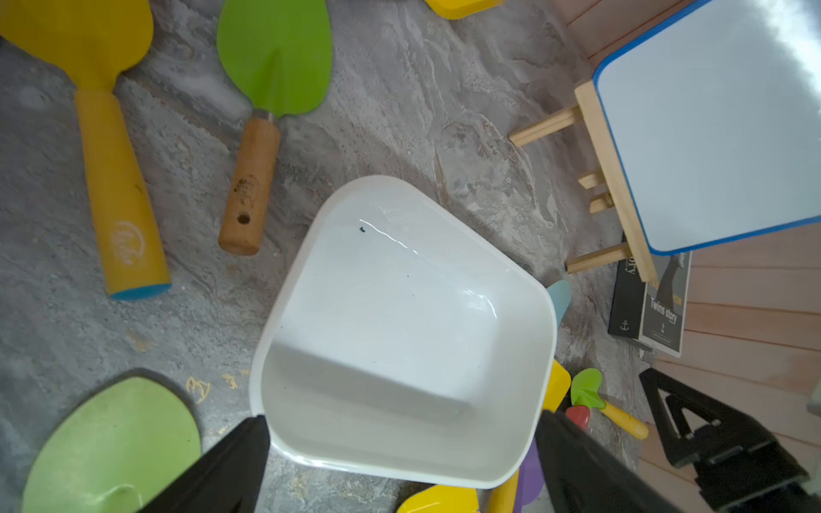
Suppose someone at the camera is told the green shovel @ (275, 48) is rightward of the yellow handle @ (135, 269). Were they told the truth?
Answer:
Yes
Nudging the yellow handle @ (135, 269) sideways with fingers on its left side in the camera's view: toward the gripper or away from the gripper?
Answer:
Toward the gripper
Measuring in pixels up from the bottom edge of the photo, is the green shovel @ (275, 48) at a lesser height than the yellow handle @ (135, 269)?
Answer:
No
